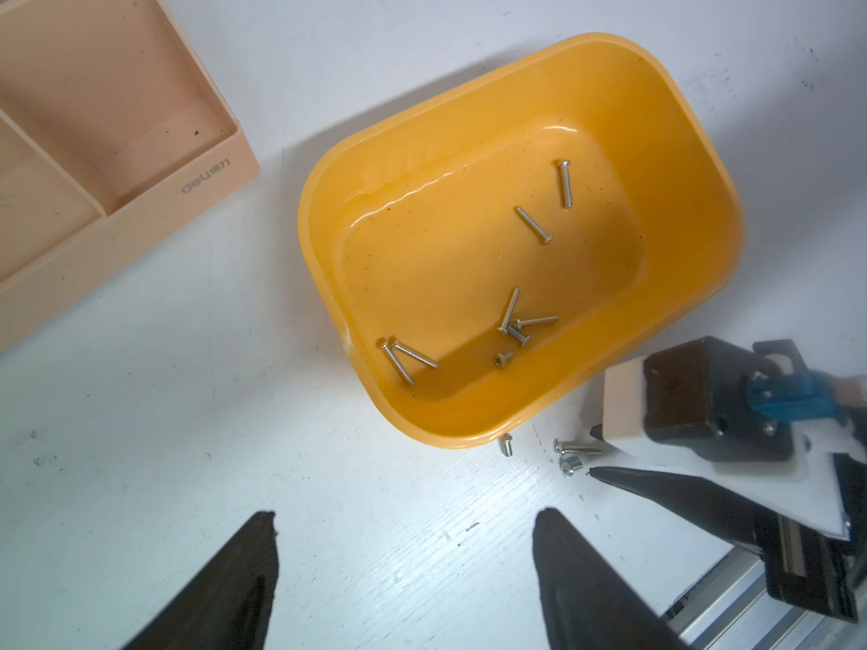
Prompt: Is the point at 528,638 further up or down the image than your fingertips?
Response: Down

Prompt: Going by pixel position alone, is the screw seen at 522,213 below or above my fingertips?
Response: Above

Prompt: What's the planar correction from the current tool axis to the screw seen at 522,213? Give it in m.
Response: 0.081m right; 0.034m up

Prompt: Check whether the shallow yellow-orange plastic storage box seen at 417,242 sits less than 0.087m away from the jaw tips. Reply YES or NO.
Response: NO

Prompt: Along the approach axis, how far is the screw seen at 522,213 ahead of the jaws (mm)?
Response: Approx. 207mm

